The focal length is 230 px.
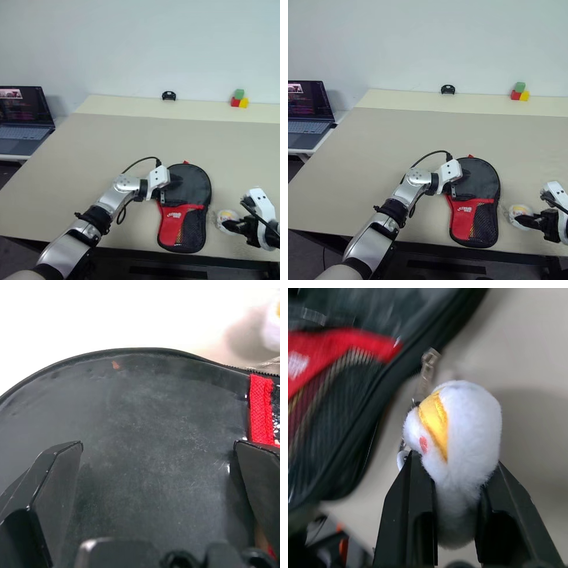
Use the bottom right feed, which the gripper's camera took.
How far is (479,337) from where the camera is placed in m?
0.148

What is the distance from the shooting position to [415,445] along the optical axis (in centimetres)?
7.6

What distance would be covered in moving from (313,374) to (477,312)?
12.1cm

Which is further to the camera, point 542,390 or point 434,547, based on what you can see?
point 542,390

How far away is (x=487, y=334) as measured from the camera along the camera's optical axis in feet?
0.481

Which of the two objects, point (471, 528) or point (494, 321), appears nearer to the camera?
point (471, 528)

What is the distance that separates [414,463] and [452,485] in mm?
15

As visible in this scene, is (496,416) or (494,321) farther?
(494,321)

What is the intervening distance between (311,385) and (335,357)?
2.8 cm

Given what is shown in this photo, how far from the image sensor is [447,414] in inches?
2.64

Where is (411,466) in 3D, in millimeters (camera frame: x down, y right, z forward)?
(12, -5, 72)

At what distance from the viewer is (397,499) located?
0.205 feet

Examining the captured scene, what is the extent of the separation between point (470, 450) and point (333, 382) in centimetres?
12.6

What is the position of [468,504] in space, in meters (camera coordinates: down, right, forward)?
(0.022, 0.012, 0.066)

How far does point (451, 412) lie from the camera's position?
0.067m

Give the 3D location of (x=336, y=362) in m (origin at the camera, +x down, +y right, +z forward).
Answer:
(-0.045, -0.063, 0.157)

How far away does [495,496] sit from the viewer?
0.204 ft

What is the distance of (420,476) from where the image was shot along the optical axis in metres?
0.068

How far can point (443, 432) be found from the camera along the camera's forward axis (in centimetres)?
6.6
